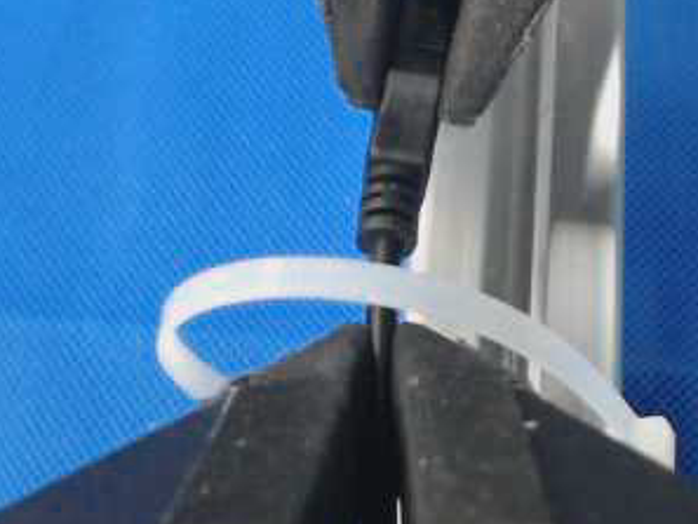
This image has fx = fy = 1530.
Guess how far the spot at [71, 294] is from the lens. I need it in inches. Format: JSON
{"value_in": 9.6}

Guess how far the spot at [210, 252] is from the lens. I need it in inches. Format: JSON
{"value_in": 9.7}

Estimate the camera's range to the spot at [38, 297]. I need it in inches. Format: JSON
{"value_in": 9.6}

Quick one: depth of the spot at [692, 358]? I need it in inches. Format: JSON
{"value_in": 9.1}

